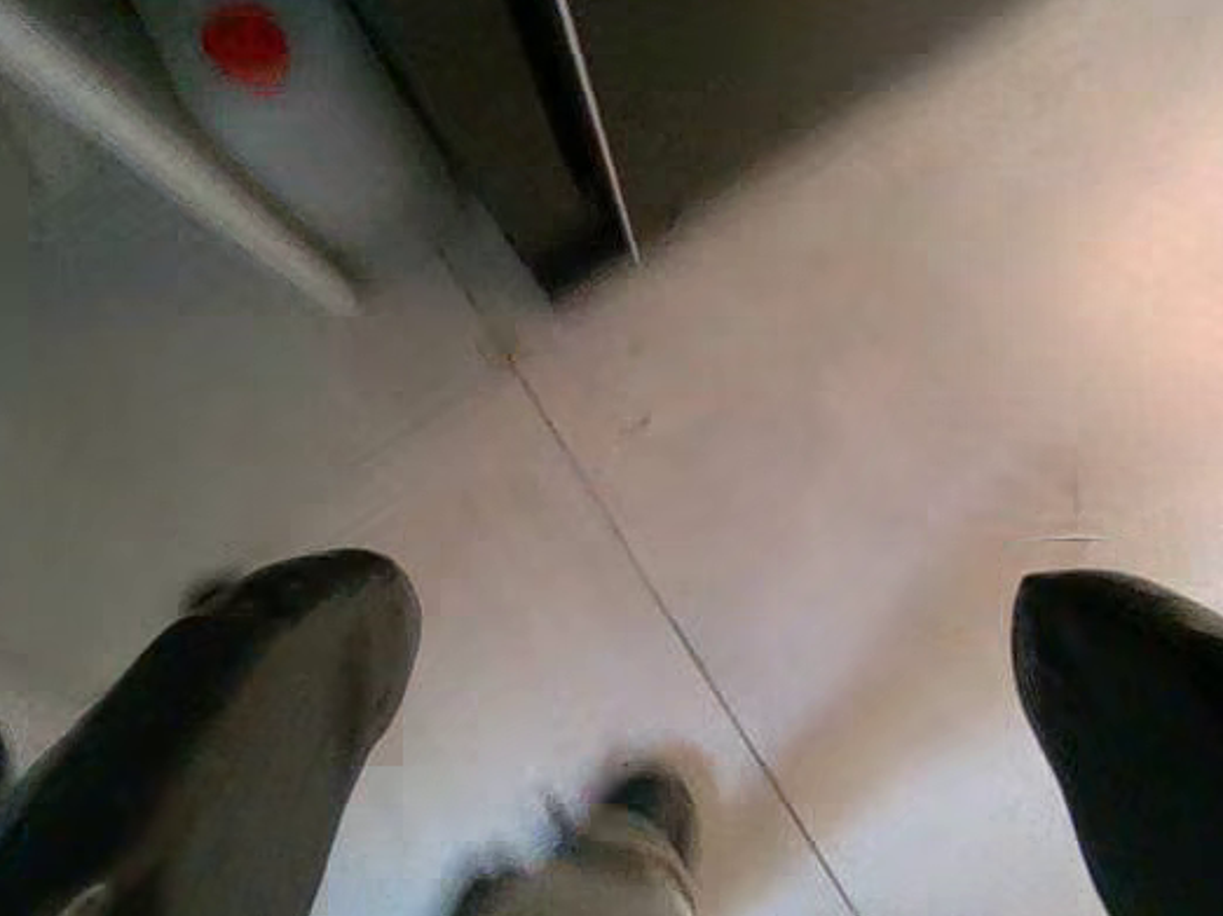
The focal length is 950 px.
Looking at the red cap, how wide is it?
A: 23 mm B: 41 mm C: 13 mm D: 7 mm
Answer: B: 41 mm
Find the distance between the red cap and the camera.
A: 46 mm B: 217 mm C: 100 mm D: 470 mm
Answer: D: 470 mm
